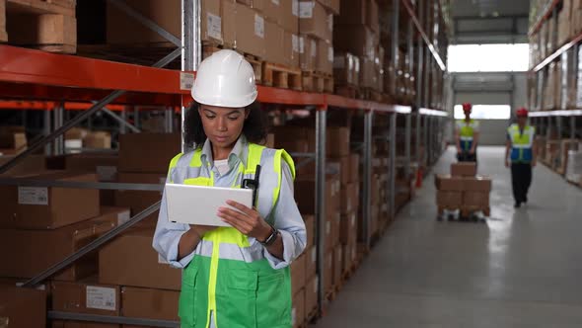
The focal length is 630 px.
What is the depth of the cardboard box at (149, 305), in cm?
347.1
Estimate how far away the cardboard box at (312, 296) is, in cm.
516.0
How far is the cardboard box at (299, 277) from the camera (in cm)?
467.2
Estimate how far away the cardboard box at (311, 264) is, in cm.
518.0
